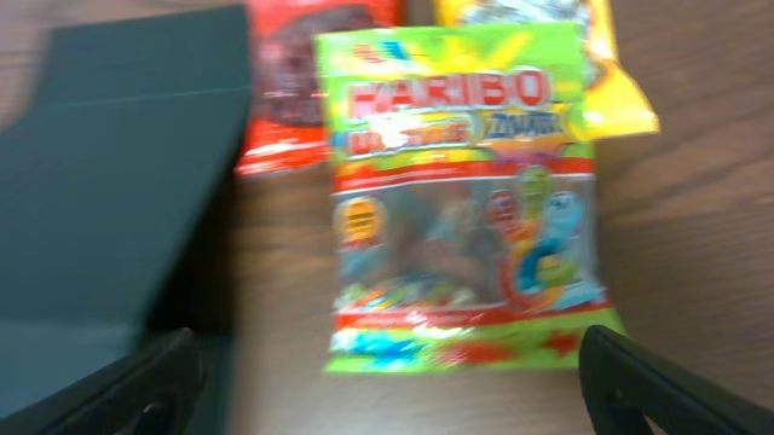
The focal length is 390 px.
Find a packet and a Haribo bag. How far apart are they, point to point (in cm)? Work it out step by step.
Packet: at (463, 156), depth ≈ 20.7 cm
Haribo bag: at (286, 146), depth ≈ 24.0 cm
Offset in the image plane ≈ 10.2 cm
Depth offset = 24.0 − 20.7 = 3.3 cm
Distance = √(offset in the image plane² + depth offset²) = √(10.2² + 3.3²) = 10.7 cm
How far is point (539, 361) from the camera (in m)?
0.188
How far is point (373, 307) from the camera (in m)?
0.203
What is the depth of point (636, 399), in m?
0.073
